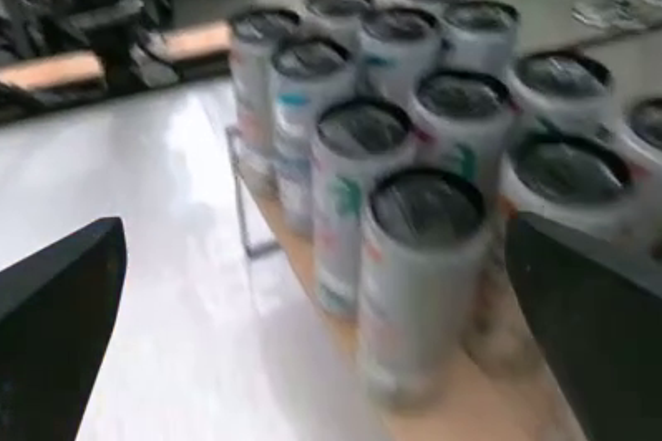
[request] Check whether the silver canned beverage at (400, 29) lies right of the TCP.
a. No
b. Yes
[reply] b. Yes
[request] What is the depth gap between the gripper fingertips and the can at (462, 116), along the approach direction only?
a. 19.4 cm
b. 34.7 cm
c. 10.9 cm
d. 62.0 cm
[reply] a. 19.4 cm
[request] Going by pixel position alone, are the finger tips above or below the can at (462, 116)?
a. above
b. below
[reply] b. below
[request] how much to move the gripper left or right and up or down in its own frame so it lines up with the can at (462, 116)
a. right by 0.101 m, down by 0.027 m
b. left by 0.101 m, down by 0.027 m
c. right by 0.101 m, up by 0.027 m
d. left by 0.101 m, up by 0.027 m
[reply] a. right by 0.101 m, down by 0.027 m
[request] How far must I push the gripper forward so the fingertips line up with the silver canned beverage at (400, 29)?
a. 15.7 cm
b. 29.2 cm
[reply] b. 29.2 cm
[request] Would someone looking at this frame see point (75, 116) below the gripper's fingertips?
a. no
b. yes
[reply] a. no
